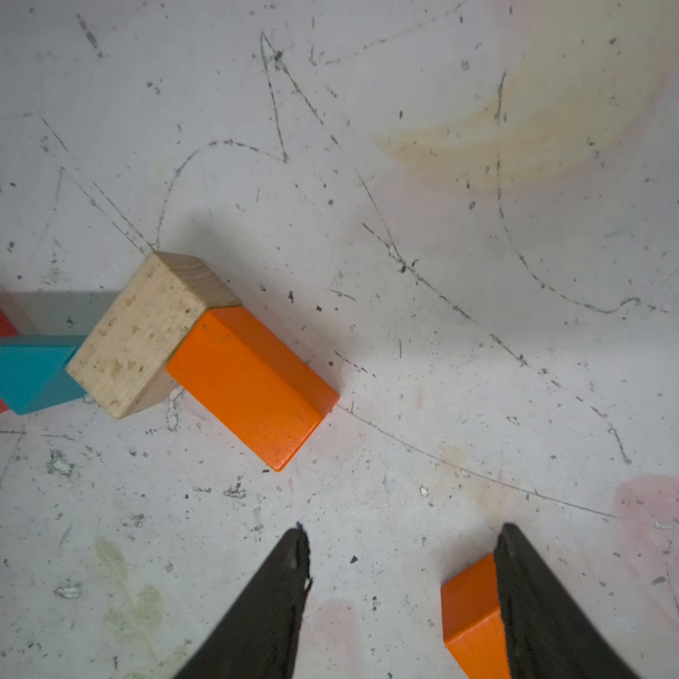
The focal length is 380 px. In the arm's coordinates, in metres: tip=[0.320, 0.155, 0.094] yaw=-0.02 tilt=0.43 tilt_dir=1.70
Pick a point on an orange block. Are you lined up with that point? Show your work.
Orange block: at (234, 366)
Spot straight below the gripper: (411, 445)
Error right in the image ≈ -0.068 m
Error up in the image ≈ 0.037 m
Image right, in the arm's axes = (cos(yaw), sin(yaw)) = (cos(-0.02), sin(-0.02)) = (1.000, -0.020)
Image up, in the arm's axes = (-sin(yaw), cos(yaw)) = (0.020, 1.000)
Move = error right · image right + error up · image up = -0.068 · (1.000, -0.020) + 0.037 · (0.020, 1.000) = (-0.067, 0.038) m
Target = tip + move = (0.320, 0.155) + (-0.067, 0.038) = (0.253, 0.193) m
Distance to move = √((-0.067)² + 0.038²) = 0.077 m
Lined up (within 0.02 m)? 0.077 ≥ 0.02, so no
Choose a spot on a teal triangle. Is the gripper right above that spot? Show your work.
Teal triangle: at (19, 364)
Spot straight below the gripper: (411, 445)
Error right in the image ≈ -0.157 m
Error up in the image ≈ 0.037 m
Image right, in the arm's axes = (cos(yaw), sin(yaw)) = (cos(-0.02), sin(-0.02)) = (1.000, -0.020)
Image up, in the arm's axes = (-sin(yaw), cos(yaw)) = (0.020, 1.000)
Move = error right · image right + error up · image up = -0.157 · (1.000, -0.020) + 0.037 · (0.020, 1.000) = (-0.156, 0.040) m
Target = tip + move = (0.320, 0.155) + (-0.156, 0.040) = (0.164, 0.195) m
Distance to move = √((-0.156)² + 0.040²) = 0.161 m
Lined up (within 0.02 m)? 0.161 ≥ 0.02, so no
